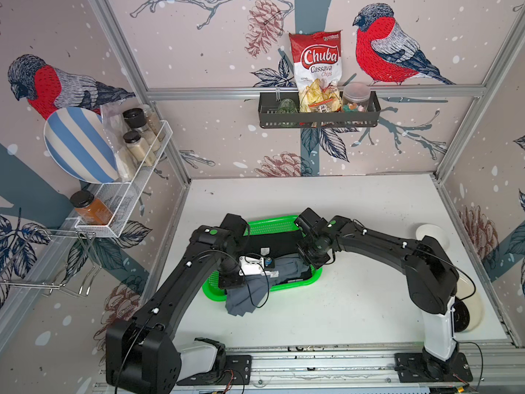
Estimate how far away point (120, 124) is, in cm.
74.9
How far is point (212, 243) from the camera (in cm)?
55.1
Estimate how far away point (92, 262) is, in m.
0.756
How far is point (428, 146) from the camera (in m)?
1.194
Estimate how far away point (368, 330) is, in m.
0.816
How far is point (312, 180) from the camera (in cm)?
126.5
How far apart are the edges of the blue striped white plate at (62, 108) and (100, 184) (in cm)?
20.0
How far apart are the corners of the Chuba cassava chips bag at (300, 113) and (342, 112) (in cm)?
14.3
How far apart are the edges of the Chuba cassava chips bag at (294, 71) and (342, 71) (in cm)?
16.6
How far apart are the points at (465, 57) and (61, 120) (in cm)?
118.8
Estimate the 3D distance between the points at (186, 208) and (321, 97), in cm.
72.0
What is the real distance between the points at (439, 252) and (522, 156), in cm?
54.6
